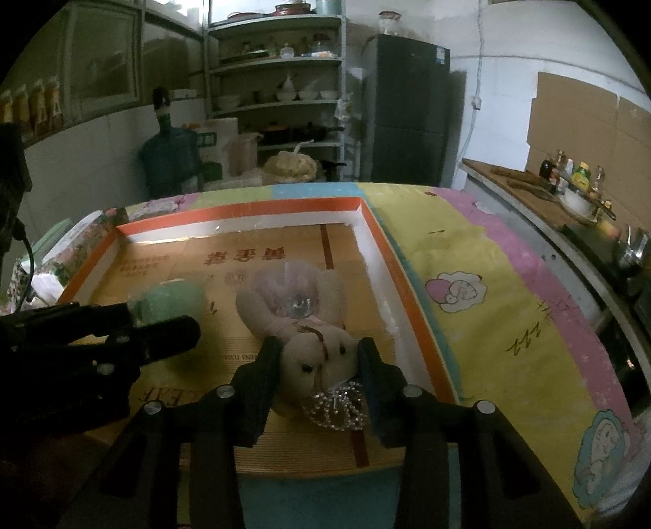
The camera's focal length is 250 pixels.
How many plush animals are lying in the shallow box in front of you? There is one plush animal in the box.
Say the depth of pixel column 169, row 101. around 68.4 cm
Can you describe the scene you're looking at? I'm looking at a kitchen with a table covered by a colourful cartoon tablecloth. On it is a shallow cardboard box holding a plush toy, which is lying between my dark gripper fingers. Behind the table are shelves of dishes and cookware, and there is a counter on the right with bottles and utensils.
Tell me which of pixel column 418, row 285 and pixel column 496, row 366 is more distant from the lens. pixel column 418, row 285
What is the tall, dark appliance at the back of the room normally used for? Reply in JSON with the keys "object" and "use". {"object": "refrigerator", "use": "keeping food and drinks cold"}
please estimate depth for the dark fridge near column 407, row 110 around 140.4 cm
